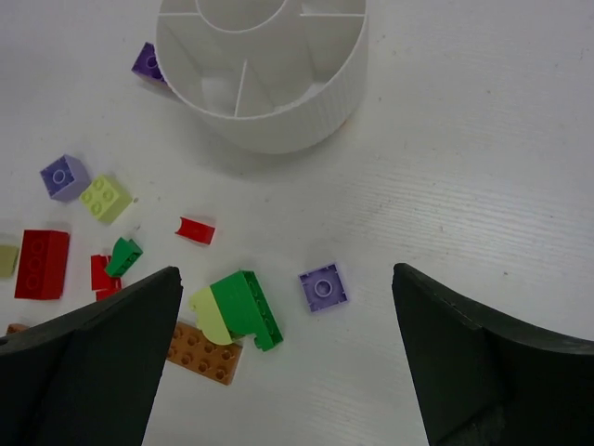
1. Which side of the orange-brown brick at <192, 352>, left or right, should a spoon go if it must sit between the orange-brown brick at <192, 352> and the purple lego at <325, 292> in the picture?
right
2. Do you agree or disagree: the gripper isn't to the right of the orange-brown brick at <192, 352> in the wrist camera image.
disagree
